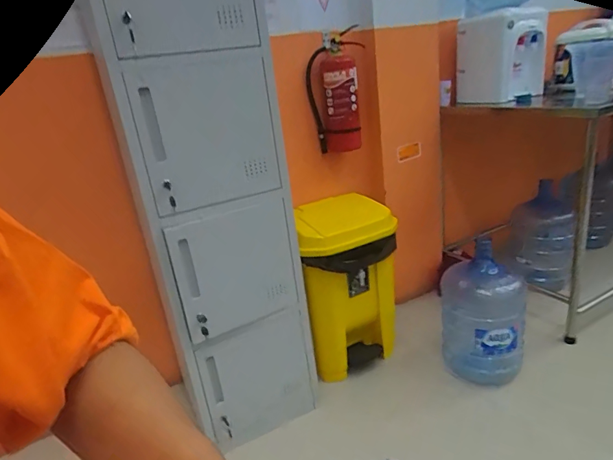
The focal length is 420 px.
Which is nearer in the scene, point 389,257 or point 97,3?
point 97,3

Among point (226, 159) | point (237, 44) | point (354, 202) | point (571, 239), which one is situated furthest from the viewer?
point (571, 239)

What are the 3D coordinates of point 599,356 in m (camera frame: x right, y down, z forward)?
(1.018, 0.439, 1.470)

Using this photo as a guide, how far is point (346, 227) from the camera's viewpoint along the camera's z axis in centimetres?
134.9

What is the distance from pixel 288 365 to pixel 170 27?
1.123 m

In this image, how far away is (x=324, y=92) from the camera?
1.411 metres

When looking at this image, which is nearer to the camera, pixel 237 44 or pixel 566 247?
pixel 237 44

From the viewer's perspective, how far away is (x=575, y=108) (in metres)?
1.376

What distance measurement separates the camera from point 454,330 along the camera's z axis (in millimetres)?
1396

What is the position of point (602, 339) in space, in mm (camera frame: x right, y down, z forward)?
(1029, 380, 1469)

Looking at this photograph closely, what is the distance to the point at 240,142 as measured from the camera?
1.159 meters

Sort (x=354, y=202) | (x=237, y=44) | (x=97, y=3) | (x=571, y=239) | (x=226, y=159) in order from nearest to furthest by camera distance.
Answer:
(x=97, y=3) < (x=237, y=44) < (x=226, y=159) < (x=354, y=202) < (x=571, y=239)

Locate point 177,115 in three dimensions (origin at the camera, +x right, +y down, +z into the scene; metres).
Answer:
(-0.369, -0.328, 1.210)

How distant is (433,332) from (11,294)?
1.492m

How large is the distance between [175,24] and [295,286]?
2.648 ft

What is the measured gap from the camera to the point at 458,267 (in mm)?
1301

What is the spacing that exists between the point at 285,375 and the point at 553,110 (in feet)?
4.253

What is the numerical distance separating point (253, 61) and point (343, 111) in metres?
0.428

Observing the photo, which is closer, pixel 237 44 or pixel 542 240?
pixel 237 44

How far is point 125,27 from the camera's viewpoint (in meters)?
0.852

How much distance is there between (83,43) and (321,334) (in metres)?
1.141

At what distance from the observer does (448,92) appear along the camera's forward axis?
1.726 metres

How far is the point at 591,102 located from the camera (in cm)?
135.7
